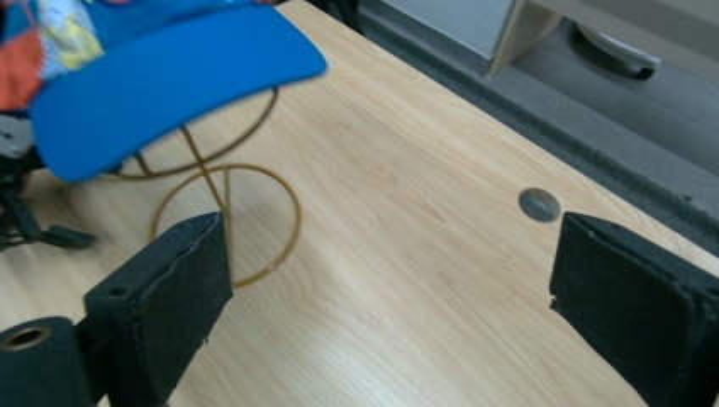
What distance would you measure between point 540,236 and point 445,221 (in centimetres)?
10.6

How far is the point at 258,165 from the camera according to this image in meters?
0.445

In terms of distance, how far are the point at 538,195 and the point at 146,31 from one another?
420 mm

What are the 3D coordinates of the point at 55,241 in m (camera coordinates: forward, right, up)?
(0.344, -0.286, -0.036)

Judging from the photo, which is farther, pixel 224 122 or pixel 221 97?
pixel 224 122

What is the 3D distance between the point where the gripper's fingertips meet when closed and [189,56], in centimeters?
12.2

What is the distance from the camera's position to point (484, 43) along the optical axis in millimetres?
1471

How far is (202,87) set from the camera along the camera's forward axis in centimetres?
15.1

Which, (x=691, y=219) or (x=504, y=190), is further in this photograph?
(x=691, y=219)

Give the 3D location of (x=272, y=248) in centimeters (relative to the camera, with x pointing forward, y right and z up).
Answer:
(38.2, -9.0, -4.7)

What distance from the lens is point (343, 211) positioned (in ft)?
1.355

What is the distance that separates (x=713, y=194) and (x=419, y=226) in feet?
4.613

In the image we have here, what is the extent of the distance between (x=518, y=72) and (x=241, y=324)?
1.620 m

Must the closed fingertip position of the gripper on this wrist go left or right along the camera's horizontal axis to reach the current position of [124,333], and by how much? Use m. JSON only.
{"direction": "left", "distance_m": 0.046}

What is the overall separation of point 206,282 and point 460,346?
30.8 cm

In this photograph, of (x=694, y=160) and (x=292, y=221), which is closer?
(x=292, y=221)

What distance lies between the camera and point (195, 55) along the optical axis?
0.164 metres

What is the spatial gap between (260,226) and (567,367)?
32.5 centimetres

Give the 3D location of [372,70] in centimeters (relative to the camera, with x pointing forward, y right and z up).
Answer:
(56.2, 2.0, 20.2)

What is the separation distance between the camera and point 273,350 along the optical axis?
0.326 m

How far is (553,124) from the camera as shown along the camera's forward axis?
1402 millimetres

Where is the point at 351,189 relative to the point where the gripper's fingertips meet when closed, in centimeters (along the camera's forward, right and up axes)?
(31.8, -1.7, 2.3)

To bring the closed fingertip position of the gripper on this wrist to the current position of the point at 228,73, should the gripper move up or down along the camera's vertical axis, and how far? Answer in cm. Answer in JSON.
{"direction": "up", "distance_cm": 6.2}

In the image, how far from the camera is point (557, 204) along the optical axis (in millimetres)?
435

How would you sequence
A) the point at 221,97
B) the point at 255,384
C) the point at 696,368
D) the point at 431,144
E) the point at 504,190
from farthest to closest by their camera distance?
1. the point at 431,144
2. the point at 504,190
3. the point at 255,384
4. the point at 221,97
5. the point at 696,368

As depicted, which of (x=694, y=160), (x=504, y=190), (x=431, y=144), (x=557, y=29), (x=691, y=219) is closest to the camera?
(x=504, y=190)

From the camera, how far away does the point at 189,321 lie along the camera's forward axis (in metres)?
0.073
